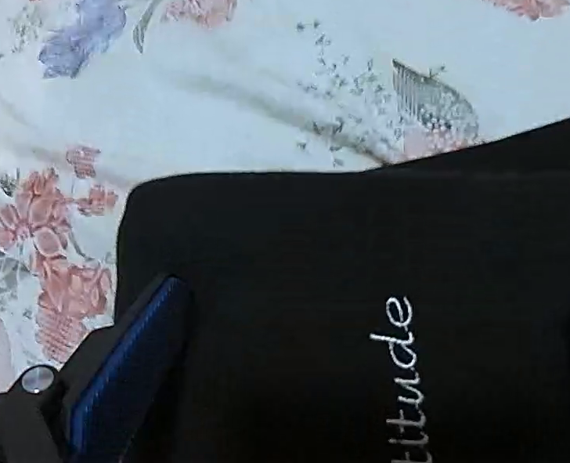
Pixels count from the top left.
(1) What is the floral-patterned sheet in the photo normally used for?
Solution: It is normally used to cover a bed.
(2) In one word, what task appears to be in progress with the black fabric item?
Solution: Folding
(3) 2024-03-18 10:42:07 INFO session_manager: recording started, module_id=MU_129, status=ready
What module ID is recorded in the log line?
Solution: The module ID recorded in the log line is MU_129.
(4) I'd like to know which is nearer the camera: the spot at pixel (167, 252) or the spot at pixel (170, 337).
Solution: spot at pixel (170, 337)
(5) Range to the bed at (236, 66)? Answer in meters.
Solution: 0.228
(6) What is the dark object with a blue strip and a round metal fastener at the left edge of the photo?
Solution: A gripper jaw
